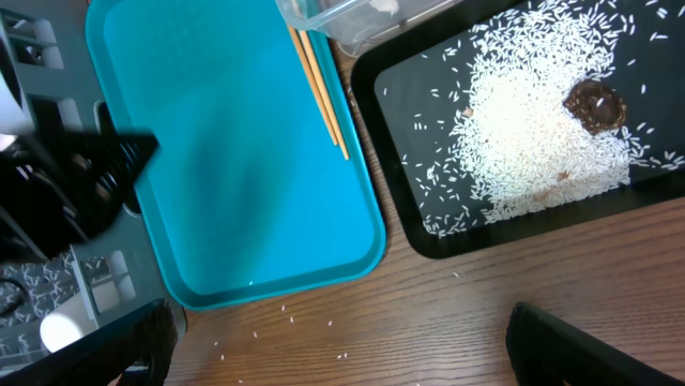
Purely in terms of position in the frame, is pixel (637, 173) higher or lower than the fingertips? Higher
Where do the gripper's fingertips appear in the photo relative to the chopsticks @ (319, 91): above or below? Below
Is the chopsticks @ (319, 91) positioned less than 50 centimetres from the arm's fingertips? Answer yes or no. Yes
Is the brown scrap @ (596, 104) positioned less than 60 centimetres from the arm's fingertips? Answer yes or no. Yes
